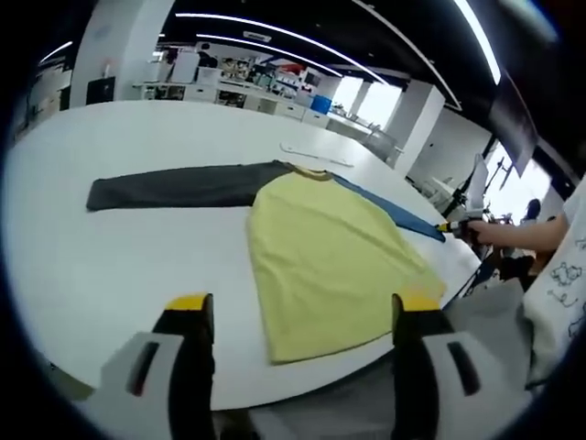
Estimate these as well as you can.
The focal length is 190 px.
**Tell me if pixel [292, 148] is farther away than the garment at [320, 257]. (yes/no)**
yes

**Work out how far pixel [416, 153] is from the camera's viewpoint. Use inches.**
162.7 in

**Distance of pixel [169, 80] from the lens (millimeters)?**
1454 mm

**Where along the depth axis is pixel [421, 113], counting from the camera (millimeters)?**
3379 mm

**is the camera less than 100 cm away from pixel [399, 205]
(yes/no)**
yes

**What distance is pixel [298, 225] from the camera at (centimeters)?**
31.6 cm

